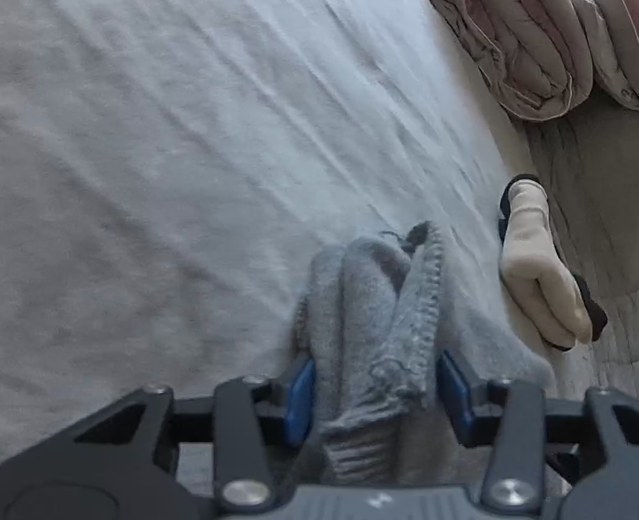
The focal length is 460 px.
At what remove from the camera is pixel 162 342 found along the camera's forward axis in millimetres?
123

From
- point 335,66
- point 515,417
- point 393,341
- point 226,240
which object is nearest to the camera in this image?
point 515,417

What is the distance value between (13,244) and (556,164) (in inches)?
41.25

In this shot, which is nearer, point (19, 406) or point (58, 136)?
point (19, 406)

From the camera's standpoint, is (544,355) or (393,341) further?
(544,355)

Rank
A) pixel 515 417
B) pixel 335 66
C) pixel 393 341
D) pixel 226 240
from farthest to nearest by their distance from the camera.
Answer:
pixel 335 66 > pixel 226 240 > pixel 393 341 > pixel 515 417

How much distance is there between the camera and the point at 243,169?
185mm

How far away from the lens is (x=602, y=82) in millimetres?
867

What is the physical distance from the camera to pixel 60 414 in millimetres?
92

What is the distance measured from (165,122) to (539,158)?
0.981 m

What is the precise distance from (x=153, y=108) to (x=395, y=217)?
0.179 meters

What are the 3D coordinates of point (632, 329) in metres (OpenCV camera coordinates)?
(0.549, 0.128, 0.662)

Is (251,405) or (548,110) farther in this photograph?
(548,110)

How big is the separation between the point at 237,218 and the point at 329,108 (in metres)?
0.131

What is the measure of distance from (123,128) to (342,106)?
6.96 inches

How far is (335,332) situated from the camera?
0.144 meters

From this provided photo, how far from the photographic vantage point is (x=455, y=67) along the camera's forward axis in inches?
25.21

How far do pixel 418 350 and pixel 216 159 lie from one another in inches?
4.20

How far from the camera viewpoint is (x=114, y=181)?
0.420 feet

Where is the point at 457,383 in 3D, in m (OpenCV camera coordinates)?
(0.035, 0.032, 0.110)

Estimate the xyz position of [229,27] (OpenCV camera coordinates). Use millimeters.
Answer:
(-49, -118, 209)

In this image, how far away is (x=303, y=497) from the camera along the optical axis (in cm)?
6.5

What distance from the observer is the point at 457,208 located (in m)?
0.396
